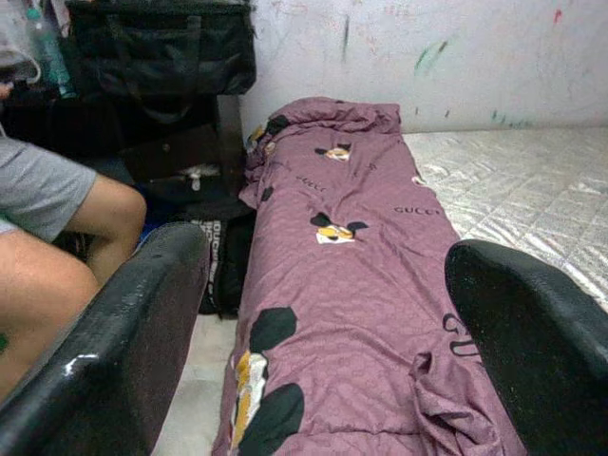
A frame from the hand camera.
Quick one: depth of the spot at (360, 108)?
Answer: Depth: 136.5 cm.
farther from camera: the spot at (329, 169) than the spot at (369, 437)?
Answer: Yes
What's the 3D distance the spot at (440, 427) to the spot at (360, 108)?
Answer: Looks like 116.2 cm.
